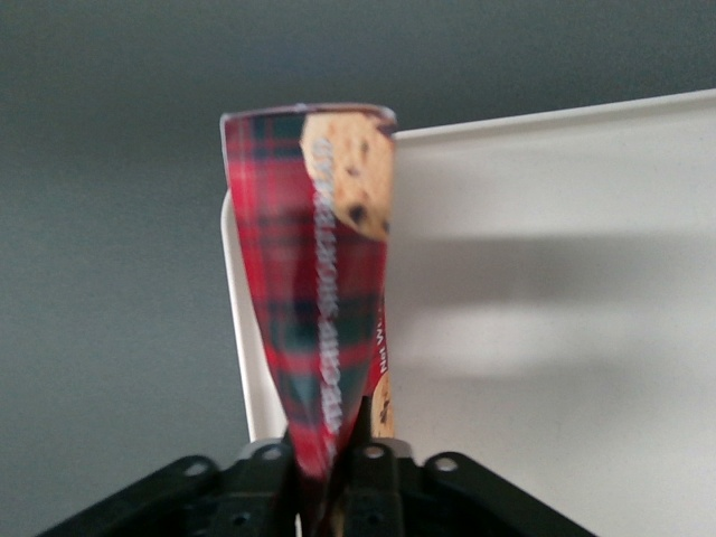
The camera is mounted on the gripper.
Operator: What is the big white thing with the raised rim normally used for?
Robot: It is normally used for holding or carrying things.
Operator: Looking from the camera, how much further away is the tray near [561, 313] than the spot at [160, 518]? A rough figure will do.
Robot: approx. 110 mm
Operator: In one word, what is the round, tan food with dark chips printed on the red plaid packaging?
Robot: Cookie
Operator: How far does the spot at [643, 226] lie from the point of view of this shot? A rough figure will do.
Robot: approx. 194 mm
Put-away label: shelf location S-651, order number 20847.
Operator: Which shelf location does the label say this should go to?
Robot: It should go to shelf location S-651.
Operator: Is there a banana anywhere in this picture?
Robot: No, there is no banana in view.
